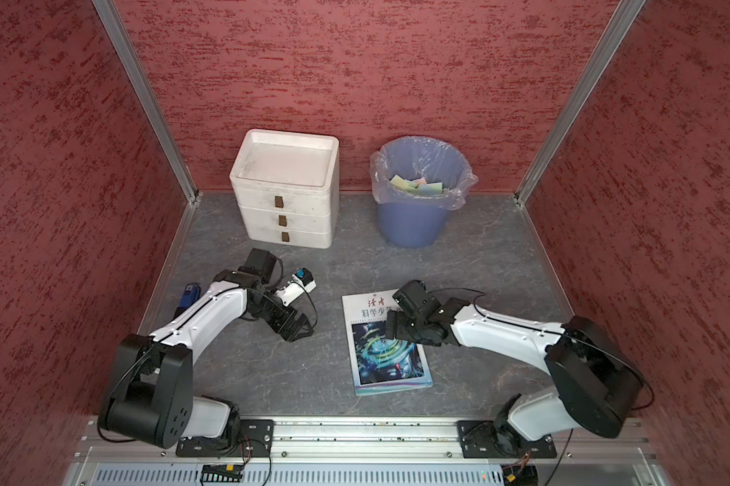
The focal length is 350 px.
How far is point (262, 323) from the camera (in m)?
0.926
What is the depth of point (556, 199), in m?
1.088
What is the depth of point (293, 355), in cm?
87.3
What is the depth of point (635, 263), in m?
0.801
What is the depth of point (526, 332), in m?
0.513
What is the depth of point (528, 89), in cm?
96.5
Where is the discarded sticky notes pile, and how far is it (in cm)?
(418, 185), 106.6 cm
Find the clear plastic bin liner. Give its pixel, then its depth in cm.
(411, 169), 106.3 cm
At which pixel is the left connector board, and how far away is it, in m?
(209, 473), 0.735 m
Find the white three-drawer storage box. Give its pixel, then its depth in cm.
(285, 183), 91.6 cm
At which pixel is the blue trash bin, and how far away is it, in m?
(412, 221), 0.983 m
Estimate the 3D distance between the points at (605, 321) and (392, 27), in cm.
90.9
